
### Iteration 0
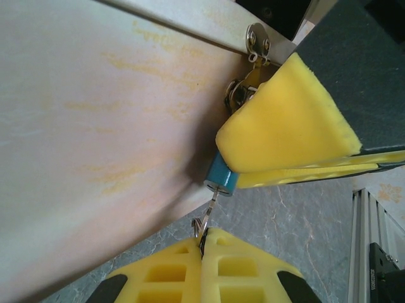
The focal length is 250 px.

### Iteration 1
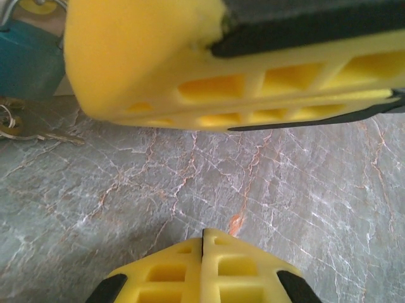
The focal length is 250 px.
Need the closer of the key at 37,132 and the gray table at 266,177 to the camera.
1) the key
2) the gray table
1) the key
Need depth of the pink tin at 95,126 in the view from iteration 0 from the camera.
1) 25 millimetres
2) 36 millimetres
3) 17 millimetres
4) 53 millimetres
4) 53 millimetres
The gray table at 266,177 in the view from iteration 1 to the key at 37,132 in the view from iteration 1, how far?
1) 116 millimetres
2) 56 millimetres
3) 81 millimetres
1) 116 millimetres
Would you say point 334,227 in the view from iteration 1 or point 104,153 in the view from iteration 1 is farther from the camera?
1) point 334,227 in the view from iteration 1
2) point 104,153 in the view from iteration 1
1) point 334,227 in the view from iteration 1
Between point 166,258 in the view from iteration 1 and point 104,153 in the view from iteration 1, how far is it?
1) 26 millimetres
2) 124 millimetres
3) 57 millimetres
3) 57 millimetres
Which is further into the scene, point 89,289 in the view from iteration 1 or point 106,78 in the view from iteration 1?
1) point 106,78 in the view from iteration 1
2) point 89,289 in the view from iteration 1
2) point 89,289 in the view from iteration 1
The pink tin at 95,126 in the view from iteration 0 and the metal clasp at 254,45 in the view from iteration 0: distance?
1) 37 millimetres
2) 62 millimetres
2) 62 millimetres
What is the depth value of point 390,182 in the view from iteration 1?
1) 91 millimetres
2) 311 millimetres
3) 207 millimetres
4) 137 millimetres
3) 207 millimetres
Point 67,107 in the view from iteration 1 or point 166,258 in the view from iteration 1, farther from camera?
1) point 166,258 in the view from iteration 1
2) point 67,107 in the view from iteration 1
2) point 67,107 in the view from iteration 1
